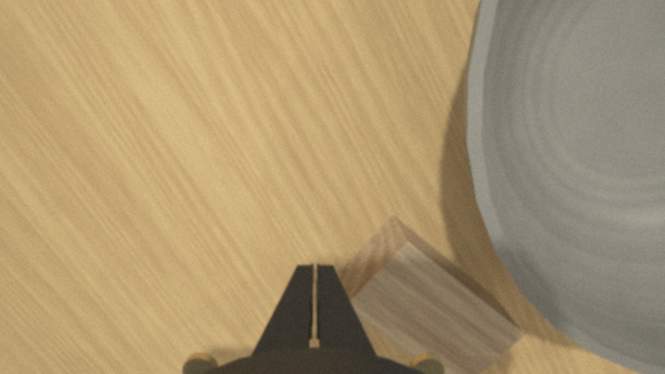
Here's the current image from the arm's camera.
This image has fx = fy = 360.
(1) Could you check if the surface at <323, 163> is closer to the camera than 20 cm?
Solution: Yes.
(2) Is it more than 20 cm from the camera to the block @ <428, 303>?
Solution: No.
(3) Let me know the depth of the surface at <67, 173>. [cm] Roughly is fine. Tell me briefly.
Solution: Maybe 12 cm.
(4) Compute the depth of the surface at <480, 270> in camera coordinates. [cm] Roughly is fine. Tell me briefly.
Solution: 14 cm or so.
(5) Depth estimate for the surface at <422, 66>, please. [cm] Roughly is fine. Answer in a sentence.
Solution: It's 12 cm away.
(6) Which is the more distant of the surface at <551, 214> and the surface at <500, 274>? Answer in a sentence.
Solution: The surface at <500, 274> is more distant.
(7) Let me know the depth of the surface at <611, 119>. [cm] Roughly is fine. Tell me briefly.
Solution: 12 cm, roughly.
